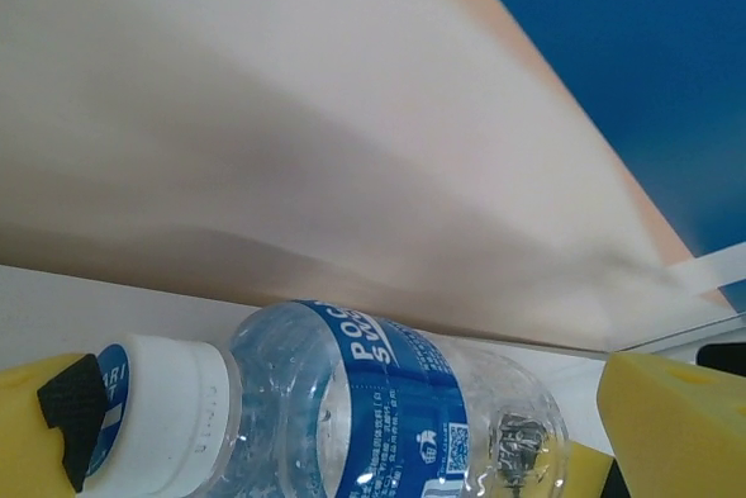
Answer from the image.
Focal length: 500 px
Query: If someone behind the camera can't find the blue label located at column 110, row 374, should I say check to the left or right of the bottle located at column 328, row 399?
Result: left
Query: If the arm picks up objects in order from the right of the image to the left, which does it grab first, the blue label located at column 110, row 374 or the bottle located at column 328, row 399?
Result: the bottle
